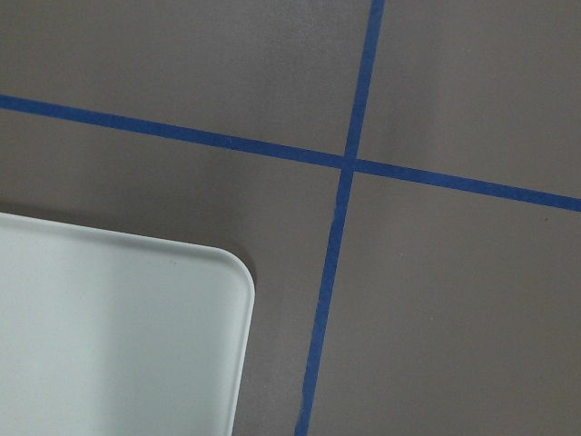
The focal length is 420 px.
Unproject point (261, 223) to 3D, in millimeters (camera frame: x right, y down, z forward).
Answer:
(-22, 6, 324)

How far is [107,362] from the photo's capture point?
319 millimetres

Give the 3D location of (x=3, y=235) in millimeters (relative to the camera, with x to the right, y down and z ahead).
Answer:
(-216, 14, 313)

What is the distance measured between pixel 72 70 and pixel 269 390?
288 mm

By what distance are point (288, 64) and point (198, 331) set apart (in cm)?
21.6

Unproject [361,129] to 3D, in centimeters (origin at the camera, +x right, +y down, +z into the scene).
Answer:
(5.5, -6.8, 32.6)

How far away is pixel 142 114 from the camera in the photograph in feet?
1.046

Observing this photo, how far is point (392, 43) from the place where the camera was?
1.068ft

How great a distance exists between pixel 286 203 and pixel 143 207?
10.9cm

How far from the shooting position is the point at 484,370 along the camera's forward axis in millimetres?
335

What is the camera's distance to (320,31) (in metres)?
0.323

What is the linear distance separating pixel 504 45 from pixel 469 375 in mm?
263

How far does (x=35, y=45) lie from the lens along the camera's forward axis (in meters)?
0.314

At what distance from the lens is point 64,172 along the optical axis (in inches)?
12.48

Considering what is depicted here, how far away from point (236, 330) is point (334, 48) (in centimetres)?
23.0

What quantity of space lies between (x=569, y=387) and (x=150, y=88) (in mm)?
409

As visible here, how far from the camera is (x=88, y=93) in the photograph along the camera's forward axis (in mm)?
317

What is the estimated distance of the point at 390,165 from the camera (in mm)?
328
